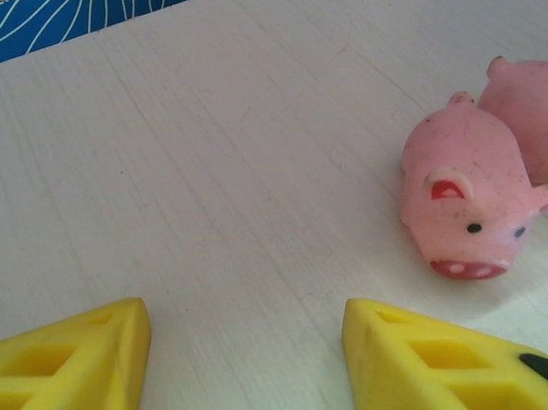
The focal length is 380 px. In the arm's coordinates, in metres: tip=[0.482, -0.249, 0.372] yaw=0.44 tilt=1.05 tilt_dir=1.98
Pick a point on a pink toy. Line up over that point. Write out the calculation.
Pink toy: pixel (471, 202)
Spot straight below the gripper: (244, 323)
Offset right in the picture ≈ 0.053 m
Offset up in the picture ≈ 0.020 m
Picture right, in the arm's axes = (cos(yaw), sin(yaw)) = (cos(0.44), sin(0.44)) = (0.905, 0.426)
Picture up, in the arm's axes = (-sin(yaw), cos(yaw)) = (-0.426, 0.905)
Move = offset right × picture right + offset up × picture up = 0.053 × (0.905, 0.426) + 0.020 × (-0.426, 0.905) = (0.039, 0.041) m
Goal = tip + move = (0.482, -0.249) + (0.039, 0.041) = (0.521, -0.208) m
Distance to move = √(0.039² + 0.041²) = 0.057 m
Lined up before moving (within 0.02 m)? 0.057 ≥ 0.02, so no
